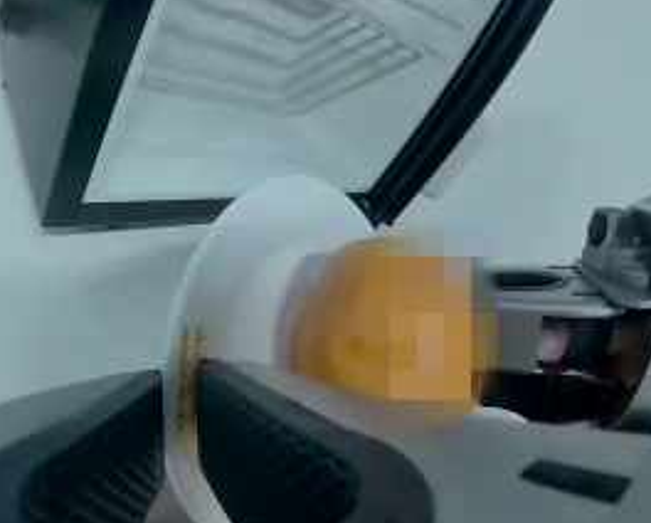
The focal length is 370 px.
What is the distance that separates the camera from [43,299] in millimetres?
177

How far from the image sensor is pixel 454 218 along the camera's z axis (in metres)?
0.657

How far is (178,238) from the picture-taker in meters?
0.285

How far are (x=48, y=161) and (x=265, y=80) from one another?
1.300ft

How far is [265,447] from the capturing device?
0.091m

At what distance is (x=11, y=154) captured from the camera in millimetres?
218

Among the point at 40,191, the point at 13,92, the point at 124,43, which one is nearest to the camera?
the point at 124,43

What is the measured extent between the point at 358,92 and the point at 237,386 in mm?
444

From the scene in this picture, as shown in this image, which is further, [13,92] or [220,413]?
[13,92]

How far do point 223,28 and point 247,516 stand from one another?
17.76 inches

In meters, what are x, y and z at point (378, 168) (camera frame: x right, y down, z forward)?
(0.070, -0.114, 0.478)

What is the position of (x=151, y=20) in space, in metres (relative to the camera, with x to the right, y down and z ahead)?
(-0.071, -0.107, 0.129)

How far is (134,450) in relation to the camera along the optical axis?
0.301 feet

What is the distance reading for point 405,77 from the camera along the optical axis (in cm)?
43.0

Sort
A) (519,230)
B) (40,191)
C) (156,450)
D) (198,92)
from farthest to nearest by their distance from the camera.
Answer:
1. (519,230)
2. (198,92)
3. (40,191)
4. (156,450)

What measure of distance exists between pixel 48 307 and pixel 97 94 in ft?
0.422

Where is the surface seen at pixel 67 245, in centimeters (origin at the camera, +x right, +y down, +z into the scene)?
(-16.8, -0.4, 20.9)

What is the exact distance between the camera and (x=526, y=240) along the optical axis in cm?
61.3

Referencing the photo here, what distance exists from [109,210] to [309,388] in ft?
0.566

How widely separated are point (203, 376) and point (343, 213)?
0.091 m

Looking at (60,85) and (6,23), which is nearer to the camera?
(60,85)

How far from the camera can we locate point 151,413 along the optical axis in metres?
0.100
